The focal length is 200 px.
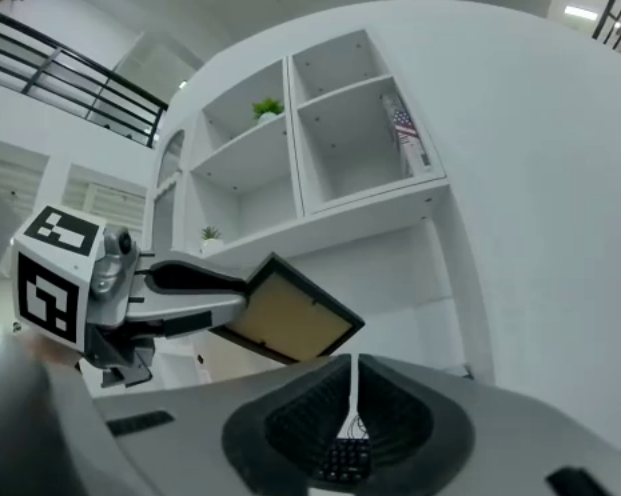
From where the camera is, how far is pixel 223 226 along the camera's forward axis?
0.76 meters

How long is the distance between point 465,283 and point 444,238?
14.6 cm

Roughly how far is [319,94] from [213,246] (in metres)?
0.71

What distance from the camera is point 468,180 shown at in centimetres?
28.7

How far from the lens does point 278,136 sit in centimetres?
57.8

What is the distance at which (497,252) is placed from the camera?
0.25 meters

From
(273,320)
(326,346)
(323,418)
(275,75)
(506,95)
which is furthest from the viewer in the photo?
(275,75)

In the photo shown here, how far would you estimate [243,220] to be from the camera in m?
0.84

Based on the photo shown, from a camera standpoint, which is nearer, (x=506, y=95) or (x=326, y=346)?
(x=326, y=346)

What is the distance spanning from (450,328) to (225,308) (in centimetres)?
58.5

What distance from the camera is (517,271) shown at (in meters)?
0.23

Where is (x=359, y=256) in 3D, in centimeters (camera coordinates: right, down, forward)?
(15.6, 2.7, 62.5)

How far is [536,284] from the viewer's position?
21.4 centimetres

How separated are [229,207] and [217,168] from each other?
0.17 m

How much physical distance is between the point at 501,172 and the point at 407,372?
429mm

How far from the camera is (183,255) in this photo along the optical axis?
0.21 metres

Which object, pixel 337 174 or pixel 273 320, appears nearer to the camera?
pixel 273 320

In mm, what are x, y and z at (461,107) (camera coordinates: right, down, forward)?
(318, -324, 317)

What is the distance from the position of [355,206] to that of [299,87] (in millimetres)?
486

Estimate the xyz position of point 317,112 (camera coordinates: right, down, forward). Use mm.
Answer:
(6, -369, 497)

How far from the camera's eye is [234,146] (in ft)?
1.94

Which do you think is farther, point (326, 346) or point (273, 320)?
point (326, 346)

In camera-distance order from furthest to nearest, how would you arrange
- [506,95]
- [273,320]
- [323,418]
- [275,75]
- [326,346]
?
1. [275,75]
2. [506,95]
3. [326,346]
4. [273,320]
5. [323,418]
